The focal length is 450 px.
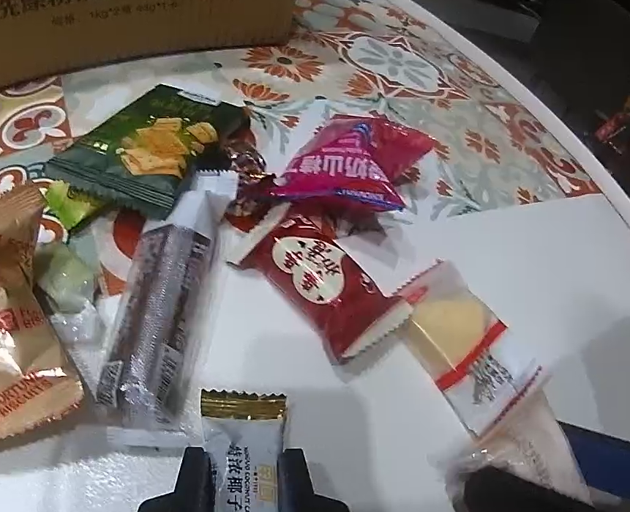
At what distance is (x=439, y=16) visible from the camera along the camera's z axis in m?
2.23

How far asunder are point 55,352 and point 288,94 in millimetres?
197

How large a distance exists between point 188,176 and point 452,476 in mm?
141

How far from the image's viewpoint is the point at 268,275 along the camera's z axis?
6.33 inches

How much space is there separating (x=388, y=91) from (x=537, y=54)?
1.44 meters

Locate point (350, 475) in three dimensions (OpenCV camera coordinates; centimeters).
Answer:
(1.2, 6.6, 12.7)

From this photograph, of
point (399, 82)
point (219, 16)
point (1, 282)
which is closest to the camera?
point (1, 282)

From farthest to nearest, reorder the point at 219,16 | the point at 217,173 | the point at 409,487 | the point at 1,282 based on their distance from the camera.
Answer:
the point at 219,16
the point at 217,173
the point at 409,487
the point at 1,282

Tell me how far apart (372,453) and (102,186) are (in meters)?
0.13

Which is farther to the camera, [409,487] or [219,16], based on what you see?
[219,16]

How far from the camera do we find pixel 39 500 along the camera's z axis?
3.79 inches

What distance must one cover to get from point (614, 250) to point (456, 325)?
180 mm

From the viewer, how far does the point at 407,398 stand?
14.8 cm

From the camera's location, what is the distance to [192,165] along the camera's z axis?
0.532 ft

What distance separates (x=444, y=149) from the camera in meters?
0.25

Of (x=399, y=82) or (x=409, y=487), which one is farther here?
(x=399, y=82)

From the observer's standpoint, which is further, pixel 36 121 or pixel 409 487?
pixel 36 121

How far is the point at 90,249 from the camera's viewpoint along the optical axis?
0.15 metres

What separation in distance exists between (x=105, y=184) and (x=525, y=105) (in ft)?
1.12

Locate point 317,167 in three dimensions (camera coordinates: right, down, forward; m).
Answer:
(0.002, -0.036, 0.178)

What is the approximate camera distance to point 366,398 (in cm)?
14.4

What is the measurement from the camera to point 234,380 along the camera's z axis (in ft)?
0.45

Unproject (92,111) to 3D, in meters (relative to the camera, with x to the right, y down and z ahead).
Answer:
(-0.111, -0.081, 0.208)
